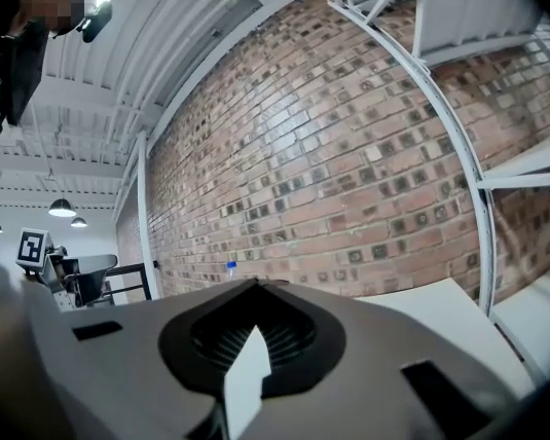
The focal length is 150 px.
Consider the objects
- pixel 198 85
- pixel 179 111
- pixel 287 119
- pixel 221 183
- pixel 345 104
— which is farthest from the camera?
pixel 179 111

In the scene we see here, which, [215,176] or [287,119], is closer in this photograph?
[287,119]

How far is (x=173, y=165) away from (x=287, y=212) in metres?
1.171

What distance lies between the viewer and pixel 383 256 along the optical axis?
463 mm

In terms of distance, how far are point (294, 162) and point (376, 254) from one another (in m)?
0.442

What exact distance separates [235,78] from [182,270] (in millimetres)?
1486

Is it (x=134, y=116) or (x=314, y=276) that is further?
(x=134, y=116)

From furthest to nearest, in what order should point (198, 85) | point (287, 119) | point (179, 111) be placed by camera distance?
point (179, 111) > point (198, 85) > point (287, 119)

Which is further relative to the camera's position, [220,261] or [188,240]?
[188,240]

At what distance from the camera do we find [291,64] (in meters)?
0.527

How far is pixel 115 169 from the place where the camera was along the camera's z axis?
7.446 ft

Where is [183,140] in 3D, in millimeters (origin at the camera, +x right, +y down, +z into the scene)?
(-748, -648, 1037)

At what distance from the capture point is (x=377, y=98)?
0.398 meters

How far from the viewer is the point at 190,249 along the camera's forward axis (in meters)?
1.038

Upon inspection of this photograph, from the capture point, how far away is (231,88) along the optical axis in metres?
0.726

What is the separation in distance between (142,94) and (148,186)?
1.108 m

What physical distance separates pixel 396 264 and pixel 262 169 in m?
0.628

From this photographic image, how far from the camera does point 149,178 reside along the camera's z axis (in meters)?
1.528

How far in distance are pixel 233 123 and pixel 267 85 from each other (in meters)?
0.274

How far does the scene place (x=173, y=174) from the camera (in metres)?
1.145

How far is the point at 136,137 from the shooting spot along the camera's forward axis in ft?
4.745

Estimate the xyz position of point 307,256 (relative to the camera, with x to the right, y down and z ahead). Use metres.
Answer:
(0.127, 0.141, 0.596)

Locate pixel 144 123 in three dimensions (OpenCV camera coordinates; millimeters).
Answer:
(-1713, -1240, 1383)
